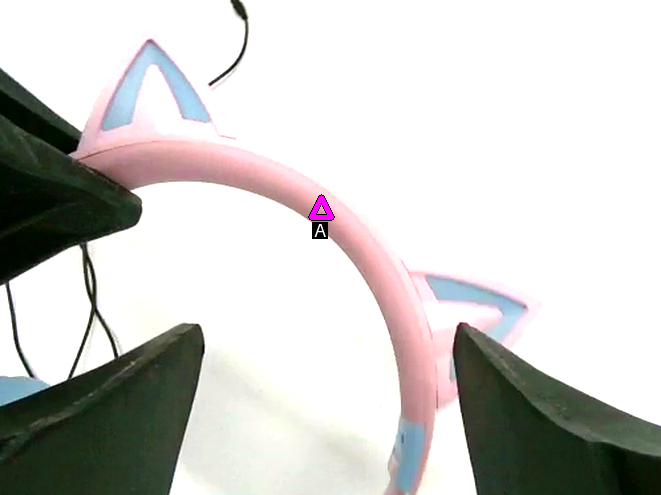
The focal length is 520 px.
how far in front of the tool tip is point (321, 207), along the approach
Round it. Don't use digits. five centimetres
